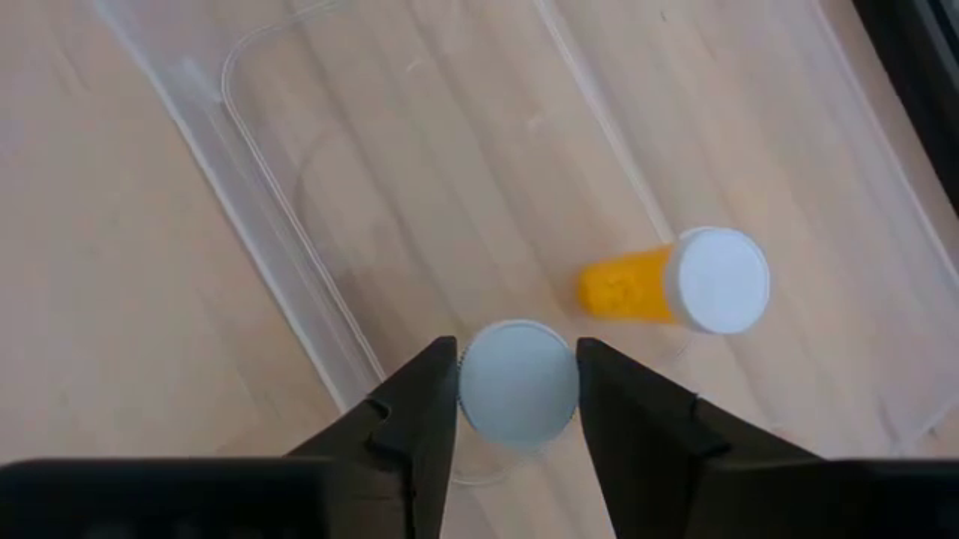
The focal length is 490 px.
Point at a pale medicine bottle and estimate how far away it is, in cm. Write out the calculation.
Location: (516, 384)
Edges: (518, 319), (518, 449)
Size in the image = 449 - 319 = 130 px
True size ≈ 2.8 cm
Depth = focal length × true size / size in the image = 490 × 2.8 / 130 = 10.6 cm
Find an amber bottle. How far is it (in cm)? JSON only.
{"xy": [676, 282], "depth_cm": 13.2}
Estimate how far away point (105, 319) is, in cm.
15.2
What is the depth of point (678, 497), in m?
0.064
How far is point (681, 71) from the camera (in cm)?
19.9
